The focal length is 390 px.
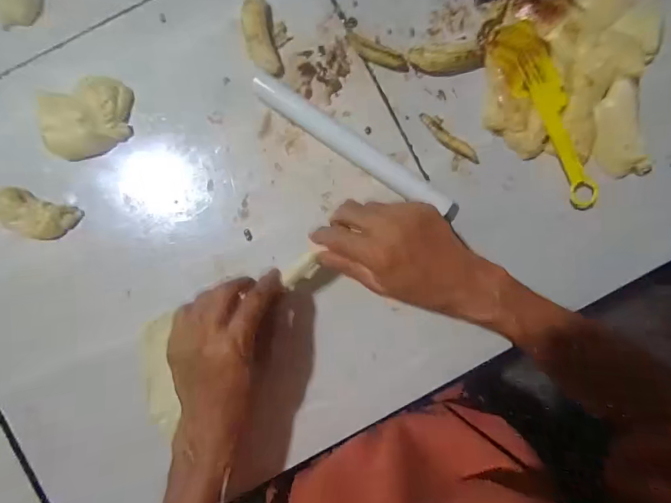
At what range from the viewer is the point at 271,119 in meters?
0.398

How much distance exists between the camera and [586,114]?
0.394m

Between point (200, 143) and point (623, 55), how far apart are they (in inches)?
17.17

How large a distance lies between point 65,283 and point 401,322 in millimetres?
400

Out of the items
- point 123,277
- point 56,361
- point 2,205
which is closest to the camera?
point 2,205

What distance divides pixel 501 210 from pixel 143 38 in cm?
41.0

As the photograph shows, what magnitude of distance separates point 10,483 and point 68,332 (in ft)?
0.503

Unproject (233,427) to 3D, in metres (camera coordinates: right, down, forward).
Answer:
(-0.082, 0.141, 0.310)

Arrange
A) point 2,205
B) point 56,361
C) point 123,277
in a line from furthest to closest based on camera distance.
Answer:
1. point 123,277
2. point 56,361
3. point 2,205

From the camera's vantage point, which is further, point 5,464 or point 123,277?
point 123,277

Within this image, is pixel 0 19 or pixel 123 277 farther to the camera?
pixel 123 277

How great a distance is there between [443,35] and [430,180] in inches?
5.89

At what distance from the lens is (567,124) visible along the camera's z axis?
1.296 feet

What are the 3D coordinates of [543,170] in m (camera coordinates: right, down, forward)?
(0.212, -0.082, 0.393)

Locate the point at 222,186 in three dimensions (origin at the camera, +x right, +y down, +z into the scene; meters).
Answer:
(-0.116, -0.067, 0.397)

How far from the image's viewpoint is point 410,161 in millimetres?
401

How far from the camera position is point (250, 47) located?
0.388m

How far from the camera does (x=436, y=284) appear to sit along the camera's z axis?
0.288 m

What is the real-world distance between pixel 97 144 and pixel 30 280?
0.171 metres

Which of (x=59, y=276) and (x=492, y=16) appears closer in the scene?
(x=492, y=16)

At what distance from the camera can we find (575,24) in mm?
384

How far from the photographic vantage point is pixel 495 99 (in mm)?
388

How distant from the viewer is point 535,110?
0.384 meters
